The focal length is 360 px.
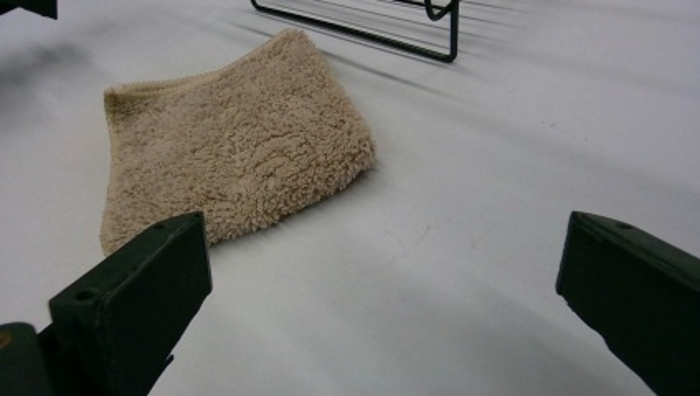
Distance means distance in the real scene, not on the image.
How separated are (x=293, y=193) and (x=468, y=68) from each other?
0.13 m

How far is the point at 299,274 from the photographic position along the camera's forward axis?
146 mm

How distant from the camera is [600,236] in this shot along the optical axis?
2.94 inches

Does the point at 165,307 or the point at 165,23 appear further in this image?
the point at 165,23

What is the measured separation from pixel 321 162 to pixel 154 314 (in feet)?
0.34

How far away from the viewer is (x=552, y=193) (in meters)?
0.14

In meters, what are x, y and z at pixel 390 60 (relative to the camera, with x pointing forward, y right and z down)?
(0.225, 0.026, -0.086)

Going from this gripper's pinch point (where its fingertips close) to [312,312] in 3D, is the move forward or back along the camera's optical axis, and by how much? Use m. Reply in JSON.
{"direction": "forward", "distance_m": 0.022}

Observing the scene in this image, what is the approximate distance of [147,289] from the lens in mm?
68

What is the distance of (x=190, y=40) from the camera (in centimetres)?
30.4

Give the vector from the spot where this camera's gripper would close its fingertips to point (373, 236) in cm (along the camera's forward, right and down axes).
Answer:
(3.7, 0.1, 1.0)

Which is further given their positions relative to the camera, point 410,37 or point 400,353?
point 410,37

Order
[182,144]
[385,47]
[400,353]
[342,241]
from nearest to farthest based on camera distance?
1. [400,353]
2. [342,241]
3. [182,144]
4. [385,47]

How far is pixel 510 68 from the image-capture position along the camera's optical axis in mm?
197

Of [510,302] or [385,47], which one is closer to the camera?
[510,302]

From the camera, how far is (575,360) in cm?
10.8

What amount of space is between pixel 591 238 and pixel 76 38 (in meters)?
0.47

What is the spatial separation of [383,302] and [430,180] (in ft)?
0.20

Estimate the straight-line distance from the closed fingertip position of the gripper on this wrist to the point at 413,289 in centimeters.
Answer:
3.7

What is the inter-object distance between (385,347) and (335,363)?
0.058 feet

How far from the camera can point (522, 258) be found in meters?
0.13

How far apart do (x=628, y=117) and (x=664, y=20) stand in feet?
0.28

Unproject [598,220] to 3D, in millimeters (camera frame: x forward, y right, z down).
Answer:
(79, 55, 5)

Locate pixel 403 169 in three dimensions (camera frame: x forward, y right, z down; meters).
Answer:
(0.168, 0.025, -0.013)

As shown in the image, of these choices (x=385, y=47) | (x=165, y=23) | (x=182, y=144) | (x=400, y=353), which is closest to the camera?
(x=400, y=353)

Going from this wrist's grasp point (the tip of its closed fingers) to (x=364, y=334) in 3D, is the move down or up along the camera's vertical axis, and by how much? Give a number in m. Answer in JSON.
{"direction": "down", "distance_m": 0.041}

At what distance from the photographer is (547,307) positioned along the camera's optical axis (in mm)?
119
